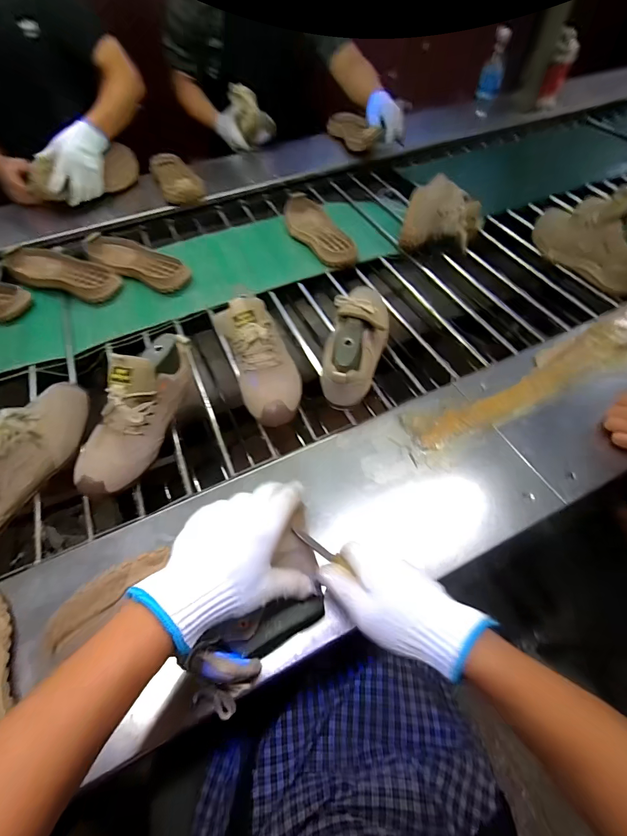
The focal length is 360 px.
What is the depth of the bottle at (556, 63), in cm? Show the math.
Edge pixels: (574, 27), (543, 109)
Actual size parallel to the image plane: about 28.4 cm
Size in the image = sqrt((574 - 543)^2 + (109 - 27)^2) = 88 px
Distance from the camera = focal length * actual size / size in the image = 360 * 28.4 / 88 = 116.2 cm
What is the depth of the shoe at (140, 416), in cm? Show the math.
Edge pixels: (167, 334), (120, 491)
Actual size parallel to the image plane: about 24.4 cm
Size in the image = sqrt((167 - 120)^2 + (491 - 334)^2) = 164 px
Distance from the camera = focal length * actual size / size in the image = 360 * 24.4 / 164 = 53.6 cm
